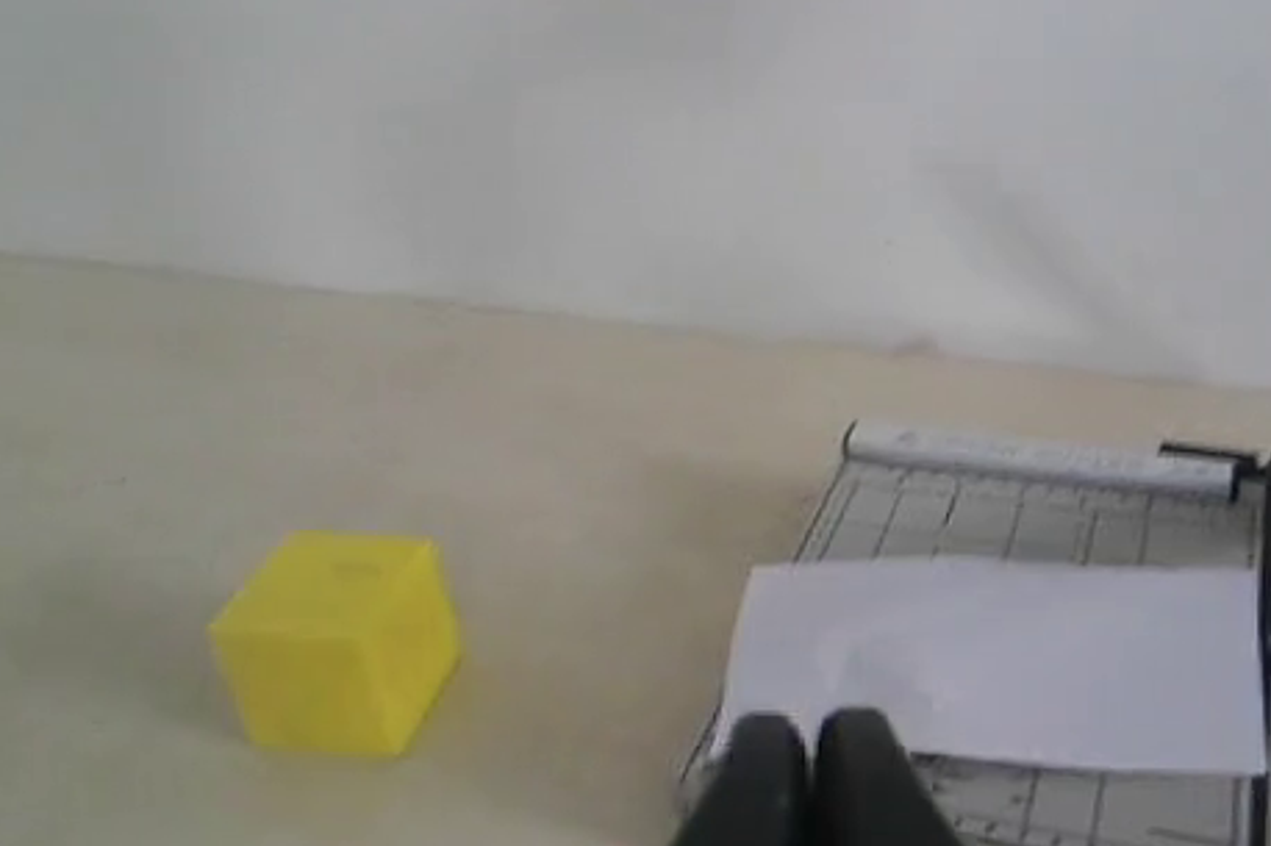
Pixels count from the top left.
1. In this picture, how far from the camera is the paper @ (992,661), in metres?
That's 0.481 metres.
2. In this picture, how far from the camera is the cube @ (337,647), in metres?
That's 0.488 metres.
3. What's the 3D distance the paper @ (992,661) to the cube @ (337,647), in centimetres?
Around 23.2 centimetres, point to point.
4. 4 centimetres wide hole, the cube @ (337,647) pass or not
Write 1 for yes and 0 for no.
0
